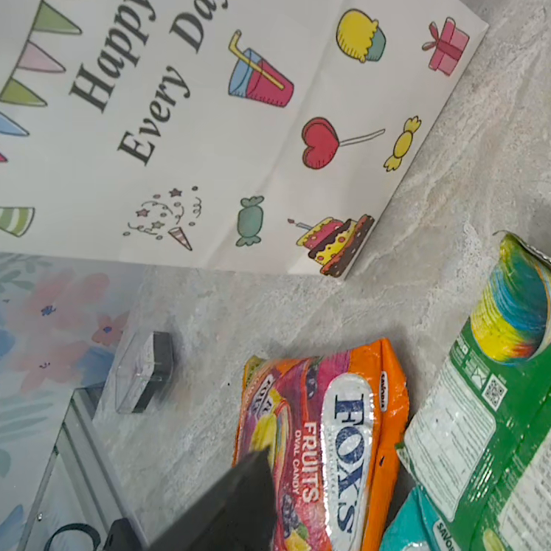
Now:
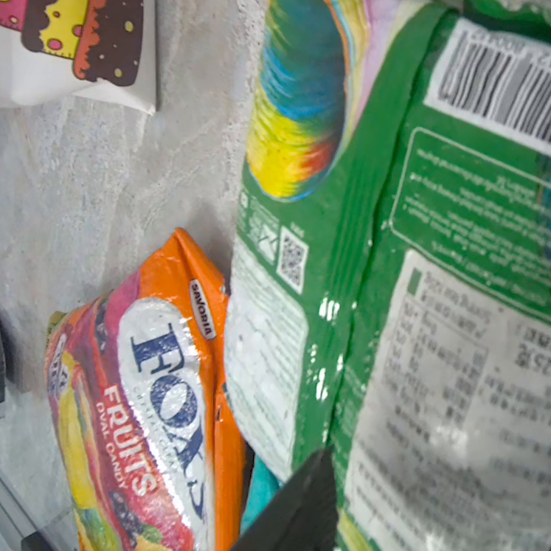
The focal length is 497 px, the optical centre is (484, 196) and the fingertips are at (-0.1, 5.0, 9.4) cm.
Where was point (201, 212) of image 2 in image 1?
[394, 329]
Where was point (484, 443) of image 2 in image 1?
out of view
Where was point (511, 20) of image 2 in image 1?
out of view
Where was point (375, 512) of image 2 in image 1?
[516, 531]
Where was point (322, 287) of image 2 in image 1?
[511, 411]
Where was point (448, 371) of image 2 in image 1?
out of view
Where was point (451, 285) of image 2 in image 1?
out of view
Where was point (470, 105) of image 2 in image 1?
out of view
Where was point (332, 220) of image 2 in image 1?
[525, 382]
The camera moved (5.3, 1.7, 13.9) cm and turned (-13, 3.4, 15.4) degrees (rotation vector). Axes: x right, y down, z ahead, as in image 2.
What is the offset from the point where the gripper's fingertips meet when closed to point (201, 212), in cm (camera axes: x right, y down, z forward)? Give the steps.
Same point in image 1: (394, 329)
Lens distortion: small
Corrected for the turn = (394, 329) rotated by (13, -3.4, -15.4) degrees = (390, 237)
Disparity in x = 390 - 201 = 189 px
Pixels from centre = 390 - 484 = -94 px
Depth = (focal length · move right - pixels from centre · move ahead) / disparity = (497 · 5.3 - (-94) · 13.9) / 189 = (2634.1 - (-1306.6)) / 189 = 3940.7 / 189 = 20.9 cm
Right of the camera = (x - centre x) · depth / focal length = (201 - 484) · 20.9 / 497 = -11.9 cm
Down from the camera = (y - centre y) · depth / focal length = (212 - 196) · 20.9 / 497 = 0.7 cm
From the fingertips = (right, down, depth) - fingertips = (-11.9, 0.7, 20.9) - (-0.1, 5.0, 9.4) = (-11.8, -4.3, 11.5) cm
Is that point where the fingertips would close? no
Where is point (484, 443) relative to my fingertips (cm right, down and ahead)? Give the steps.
Same point in image 1: out of view, so can't triangulate
Depth ≈ 9.1 cm
Right of the camera ≈ 0.0 cm
Down from the camera ≈ 4.3 cm
From the fingertips = (right, down, depth) - fingertips = (0.0, 4.3, 9.1) - (-0.1, 5.0, 9.4) = (0.1, -0.7, -0.3) cm
Is that point where the fingertips would close? yes
